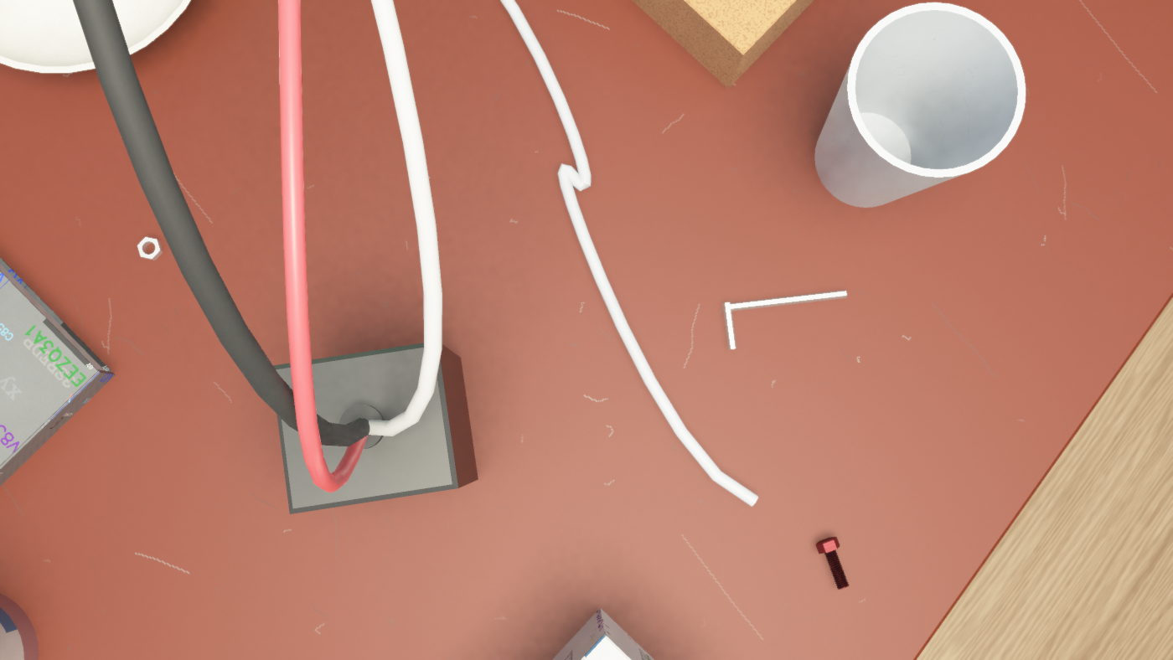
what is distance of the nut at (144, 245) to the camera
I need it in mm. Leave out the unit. 569
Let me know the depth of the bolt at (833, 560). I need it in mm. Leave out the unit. 555
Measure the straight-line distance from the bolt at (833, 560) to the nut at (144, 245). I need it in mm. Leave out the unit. 360
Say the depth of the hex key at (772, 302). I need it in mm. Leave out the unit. 569
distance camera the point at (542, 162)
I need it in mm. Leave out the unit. 578
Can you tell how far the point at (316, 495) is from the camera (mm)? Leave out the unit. 461
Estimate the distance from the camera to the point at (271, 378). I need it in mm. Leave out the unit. 312
